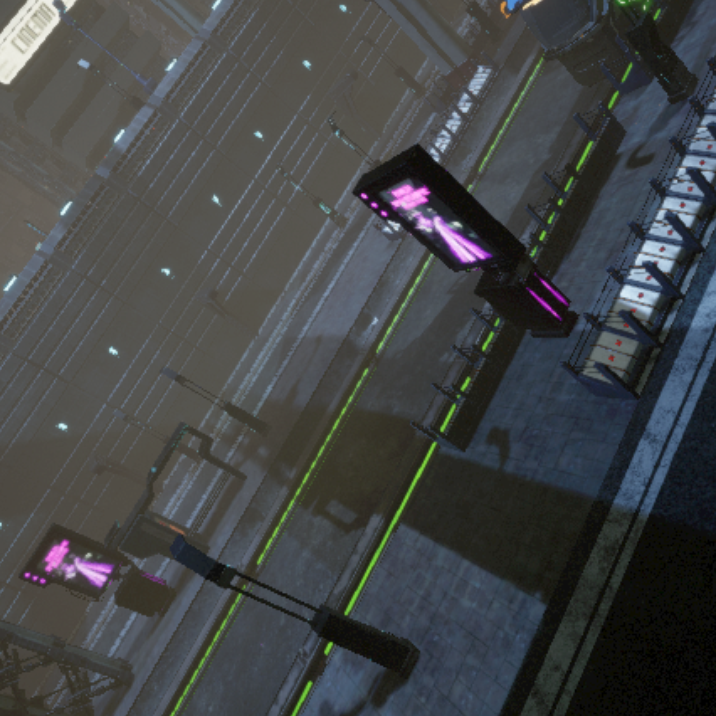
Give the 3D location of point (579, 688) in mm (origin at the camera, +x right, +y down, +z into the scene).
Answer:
(3540, 5321, 8726)

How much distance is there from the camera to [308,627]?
16669mm

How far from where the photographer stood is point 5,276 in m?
61.8

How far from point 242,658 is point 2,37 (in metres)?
45.8

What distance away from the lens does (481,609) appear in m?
10.9

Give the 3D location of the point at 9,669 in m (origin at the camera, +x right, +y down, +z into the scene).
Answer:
(-13.25, 11.85, 19.57)

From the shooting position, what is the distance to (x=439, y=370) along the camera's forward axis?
1911 centimetres

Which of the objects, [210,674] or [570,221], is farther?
[210,674]

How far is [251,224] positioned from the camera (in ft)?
122

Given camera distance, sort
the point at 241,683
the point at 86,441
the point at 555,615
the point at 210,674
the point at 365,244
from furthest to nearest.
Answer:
the point at 86,441 → the point at 365,244 → the point at 210,674 → the point at 241,683 → the point at 555,615

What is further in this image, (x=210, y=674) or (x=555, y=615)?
(x=210, y=674)

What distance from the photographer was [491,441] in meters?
13.5

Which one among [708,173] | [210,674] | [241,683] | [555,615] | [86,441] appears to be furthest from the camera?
[86,441]

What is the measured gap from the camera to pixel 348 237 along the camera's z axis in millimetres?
32972

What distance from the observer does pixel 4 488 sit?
30.8 metres

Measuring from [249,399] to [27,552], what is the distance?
652 inches

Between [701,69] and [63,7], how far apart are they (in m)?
34.7

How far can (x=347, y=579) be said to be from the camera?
15.4m

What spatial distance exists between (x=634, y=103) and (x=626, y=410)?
11099mm

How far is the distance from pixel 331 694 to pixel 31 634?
14941 mm

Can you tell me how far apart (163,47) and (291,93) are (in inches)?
1484

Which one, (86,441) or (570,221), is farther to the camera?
(86,441)

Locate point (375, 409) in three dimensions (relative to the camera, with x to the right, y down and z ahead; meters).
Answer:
(0.66, 2.03, 21.07)
